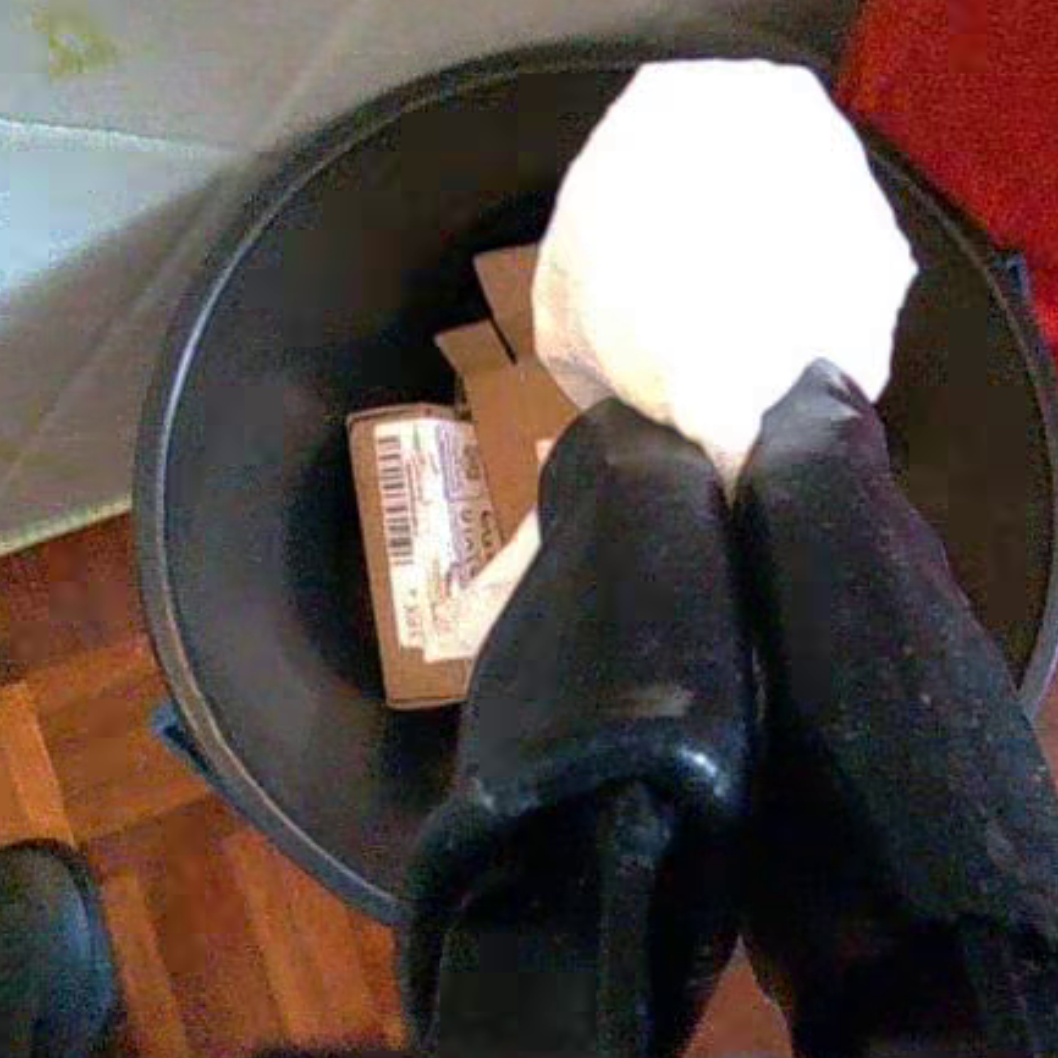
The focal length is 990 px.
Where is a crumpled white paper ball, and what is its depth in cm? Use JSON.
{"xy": [722, 250], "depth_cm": 8.1}
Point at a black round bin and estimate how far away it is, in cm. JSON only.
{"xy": [211, 355], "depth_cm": 33.0}
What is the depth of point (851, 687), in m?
0.06
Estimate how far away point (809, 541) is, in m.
0.06
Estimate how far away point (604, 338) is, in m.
0.08
